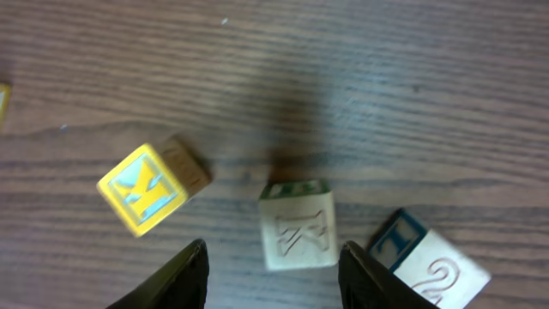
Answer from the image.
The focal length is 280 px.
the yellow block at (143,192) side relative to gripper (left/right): left
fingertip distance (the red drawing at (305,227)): 2 centimeters
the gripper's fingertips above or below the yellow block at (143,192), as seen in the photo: below
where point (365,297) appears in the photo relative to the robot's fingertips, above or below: below
